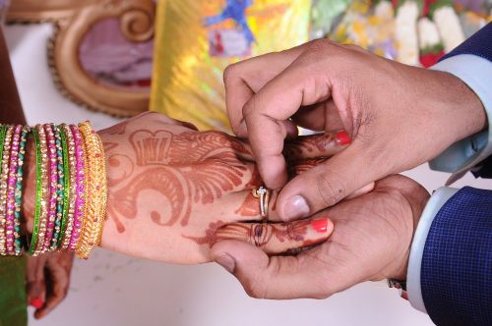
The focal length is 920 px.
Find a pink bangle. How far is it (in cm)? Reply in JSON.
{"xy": [12, 191], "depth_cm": 45.4}
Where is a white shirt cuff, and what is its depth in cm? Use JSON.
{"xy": [420, 244], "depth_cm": 48.0}
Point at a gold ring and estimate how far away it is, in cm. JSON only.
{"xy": [263, 200], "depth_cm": 50.4}
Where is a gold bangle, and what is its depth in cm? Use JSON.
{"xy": [92, 191], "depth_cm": 46.7}
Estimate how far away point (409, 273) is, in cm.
48.4
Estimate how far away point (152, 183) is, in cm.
49.6
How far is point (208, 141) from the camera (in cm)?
53.1
